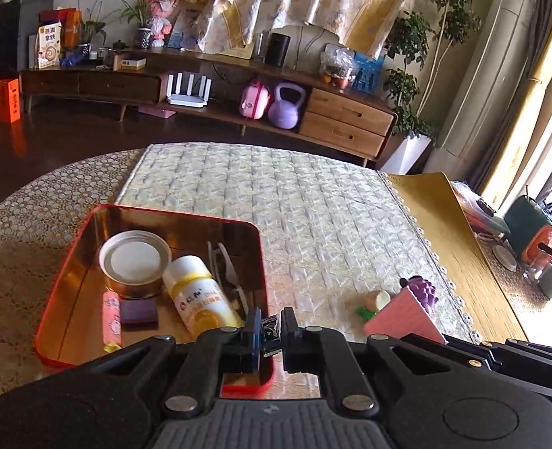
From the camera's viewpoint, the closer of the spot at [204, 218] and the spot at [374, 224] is the spot at [204, 218].
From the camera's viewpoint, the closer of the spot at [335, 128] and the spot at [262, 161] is the spot at [262, 161].
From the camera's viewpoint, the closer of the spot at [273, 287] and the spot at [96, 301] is the spot at [96, 301].
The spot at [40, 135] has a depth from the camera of 53.0 in.
